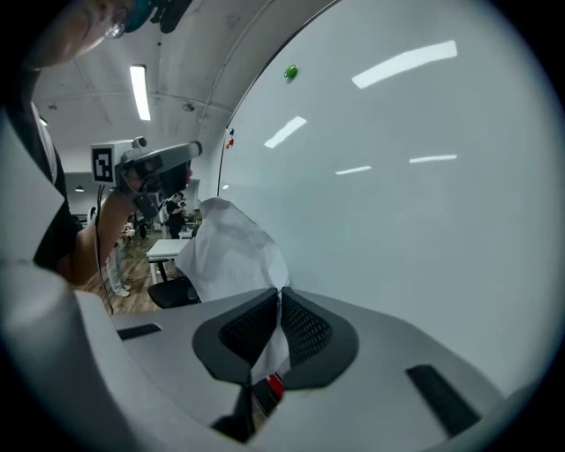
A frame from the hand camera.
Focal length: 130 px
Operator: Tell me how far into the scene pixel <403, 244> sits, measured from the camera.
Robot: Pixel <403, 244> sits about 73 millimeters away.
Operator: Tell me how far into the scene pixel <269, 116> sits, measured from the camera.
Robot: Pixel <269, 116> sits about 221 millimeters away.
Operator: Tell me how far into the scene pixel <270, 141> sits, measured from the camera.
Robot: Pixel <270, 141> sits about 218 millimeters away.
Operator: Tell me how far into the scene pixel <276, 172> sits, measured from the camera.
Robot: Pixel <276, 172> sits about 201 millimeters away.
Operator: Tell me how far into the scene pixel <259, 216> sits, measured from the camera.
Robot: Pixel <259, 216> sits about 246 millimeters away.
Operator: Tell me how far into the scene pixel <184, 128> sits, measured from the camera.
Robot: Pixel <184, 128> sits about 2112 millimeters away.
